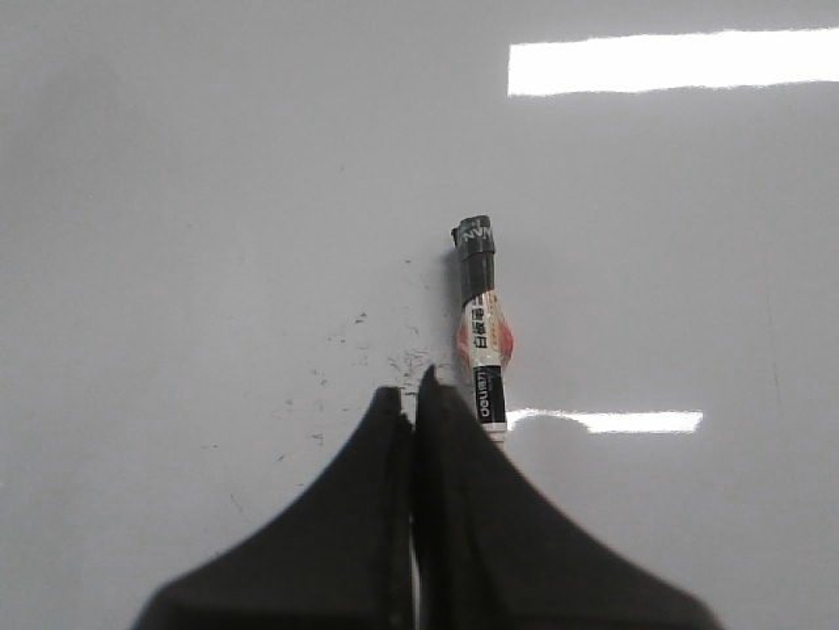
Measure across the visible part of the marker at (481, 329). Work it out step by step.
Real span ~ 2.7 cm
Opposite edges: (458, 330), (509, 328)
Span in pixels = sqrt((509 - 458)**2 + (330 - 328)**2) = 51 px
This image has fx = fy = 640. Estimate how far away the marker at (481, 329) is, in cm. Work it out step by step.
Distance from the camera = focal length * real span / span in pixels = 640 * 2.7 / 51 = 33.9 cm
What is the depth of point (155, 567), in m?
0.322
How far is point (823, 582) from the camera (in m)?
0.311
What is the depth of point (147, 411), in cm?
34.4
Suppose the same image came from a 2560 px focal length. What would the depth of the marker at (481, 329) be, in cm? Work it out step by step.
Distance from the camera = focal length * real span / span in pixels = 2560 * 2.7 / 51 = 135.5 cm
